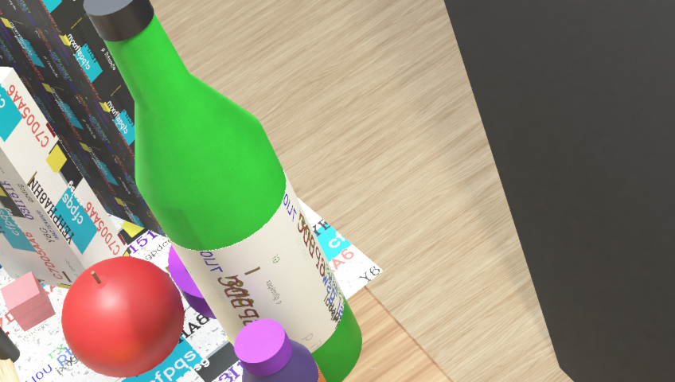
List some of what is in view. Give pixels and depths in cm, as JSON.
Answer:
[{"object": "block", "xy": [27, 302], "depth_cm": 91.3}]

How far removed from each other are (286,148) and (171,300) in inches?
60.19

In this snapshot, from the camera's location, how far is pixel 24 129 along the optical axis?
83.7 centimetres

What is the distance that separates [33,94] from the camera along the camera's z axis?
89.5cm

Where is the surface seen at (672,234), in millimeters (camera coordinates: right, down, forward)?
(316, 41, 1223)

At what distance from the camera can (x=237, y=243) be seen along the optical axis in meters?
0.71

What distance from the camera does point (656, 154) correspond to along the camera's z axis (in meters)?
1.15

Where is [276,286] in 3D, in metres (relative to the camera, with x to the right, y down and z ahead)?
(-0.035, 0.054, 0.738)

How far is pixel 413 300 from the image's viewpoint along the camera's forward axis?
2.03m

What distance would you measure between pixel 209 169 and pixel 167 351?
206 millimetres

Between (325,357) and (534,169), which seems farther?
(534,169)

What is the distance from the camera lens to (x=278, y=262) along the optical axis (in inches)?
28.73

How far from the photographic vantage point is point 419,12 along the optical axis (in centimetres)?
251.0

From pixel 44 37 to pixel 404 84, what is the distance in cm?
160.1

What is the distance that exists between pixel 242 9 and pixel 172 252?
184.1cm

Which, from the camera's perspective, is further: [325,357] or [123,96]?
[123,96]

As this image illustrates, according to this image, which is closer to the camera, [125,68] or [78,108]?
[125,68]

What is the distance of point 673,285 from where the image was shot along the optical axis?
1.30 metres
